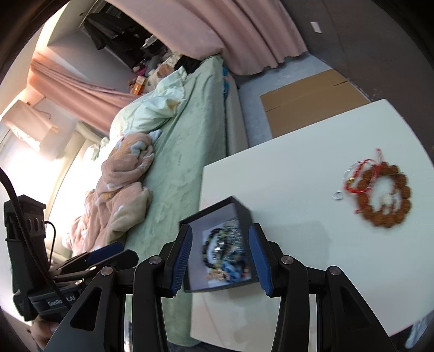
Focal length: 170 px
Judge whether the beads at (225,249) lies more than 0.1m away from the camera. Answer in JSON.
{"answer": true}
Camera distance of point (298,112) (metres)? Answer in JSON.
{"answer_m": 0.860}
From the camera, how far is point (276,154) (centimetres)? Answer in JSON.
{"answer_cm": 28.4}
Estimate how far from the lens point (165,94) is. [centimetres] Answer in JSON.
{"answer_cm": 91.3}
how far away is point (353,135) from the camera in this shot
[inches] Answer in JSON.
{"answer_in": 7.8}
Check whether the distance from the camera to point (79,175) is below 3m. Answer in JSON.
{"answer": true}
